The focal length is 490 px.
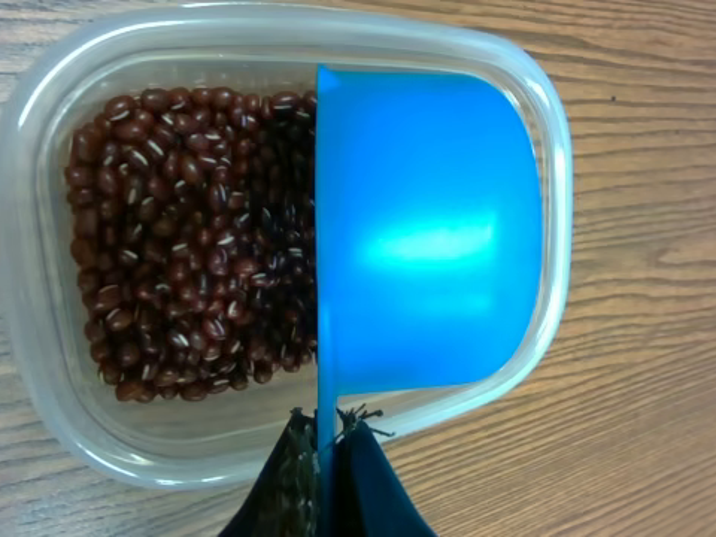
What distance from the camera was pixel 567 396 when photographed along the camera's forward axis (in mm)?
289

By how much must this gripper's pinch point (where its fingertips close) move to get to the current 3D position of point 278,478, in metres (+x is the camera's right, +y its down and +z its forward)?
(-0.007, -0.005, -0.028)

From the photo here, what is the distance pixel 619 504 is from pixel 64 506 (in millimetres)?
334

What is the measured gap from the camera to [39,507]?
171mm

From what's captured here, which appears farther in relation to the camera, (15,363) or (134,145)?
(15,363)

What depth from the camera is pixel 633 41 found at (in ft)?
0.881

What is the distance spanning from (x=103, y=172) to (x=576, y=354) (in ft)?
0.873

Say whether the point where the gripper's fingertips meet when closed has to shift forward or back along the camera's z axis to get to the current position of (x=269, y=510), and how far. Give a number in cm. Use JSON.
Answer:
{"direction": "back", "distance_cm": 3.6}

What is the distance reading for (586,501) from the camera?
31.5cm

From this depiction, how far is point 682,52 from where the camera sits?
0.288 meters

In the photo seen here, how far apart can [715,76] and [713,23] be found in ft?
0.102

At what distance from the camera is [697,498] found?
0.376m

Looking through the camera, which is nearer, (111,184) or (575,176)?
(111,184)

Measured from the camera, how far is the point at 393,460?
23.9cm

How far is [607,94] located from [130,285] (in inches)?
10.30

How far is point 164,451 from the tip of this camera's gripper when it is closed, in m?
0.121

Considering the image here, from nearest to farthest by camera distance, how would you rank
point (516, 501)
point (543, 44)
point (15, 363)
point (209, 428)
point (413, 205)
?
point (413, 205), point (15, 363), point (209, 428), point (543, 44), point (516, 501)

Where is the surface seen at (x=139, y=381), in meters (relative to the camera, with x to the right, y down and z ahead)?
(-0.058, 0.030, 0.126)

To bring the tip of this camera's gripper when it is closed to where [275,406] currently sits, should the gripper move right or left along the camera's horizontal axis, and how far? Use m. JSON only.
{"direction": "left", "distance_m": 0.032}

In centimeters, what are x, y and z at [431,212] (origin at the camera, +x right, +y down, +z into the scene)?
(1.4, -1.1, 9.5)

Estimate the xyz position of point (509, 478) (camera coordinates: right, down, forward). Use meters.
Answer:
(0.086, 0.120, 0.279)

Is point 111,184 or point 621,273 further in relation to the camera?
point 621,273

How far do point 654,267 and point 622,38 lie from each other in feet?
0.452

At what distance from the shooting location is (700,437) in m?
0.363

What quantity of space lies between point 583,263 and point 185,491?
0.770ft

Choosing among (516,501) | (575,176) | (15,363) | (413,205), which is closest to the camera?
(413,205)

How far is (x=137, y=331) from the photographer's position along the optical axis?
4.81 inches
